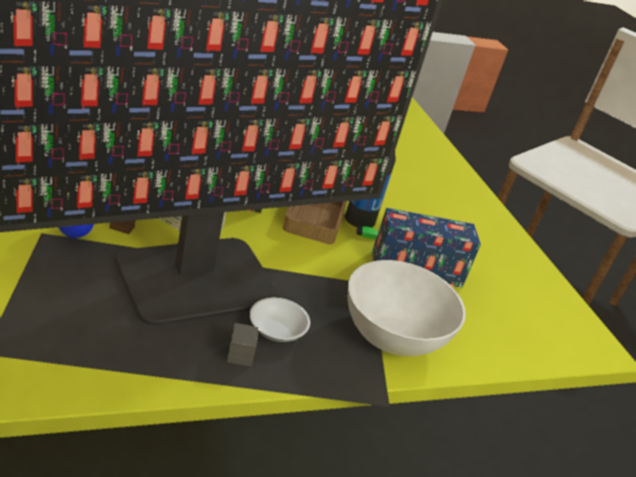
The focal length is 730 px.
Operator: what is distance of the block at (x=242, y=344) to the camera
Tell me briefly.
Robot: 97.7 centimeters from the camera.
Operator: how far the bowl at (x=279, y=319) from pixel (x=20, y=225)
Tell me briefly.
Robot: Roughly 38.3 centimeters in a straight line.
Operator: Estimate how far from the lens the bowl at (x=279, y=319) is. Tell me briefly.
Robot: The camera is 108.5 centimeters from the bowl at (x=279, y=319).
